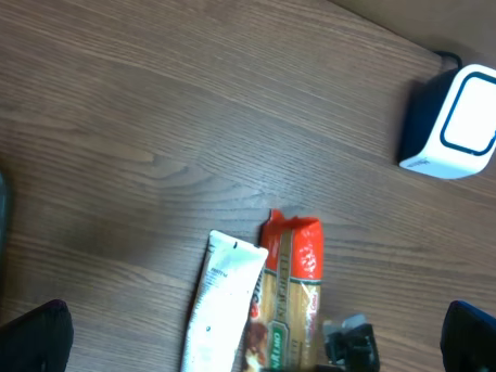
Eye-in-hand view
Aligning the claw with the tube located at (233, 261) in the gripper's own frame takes 0.020 m to the left and 0.165 m down.
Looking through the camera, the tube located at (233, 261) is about 0.392 m away.
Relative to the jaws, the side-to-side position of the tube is 0.020 m to the left.
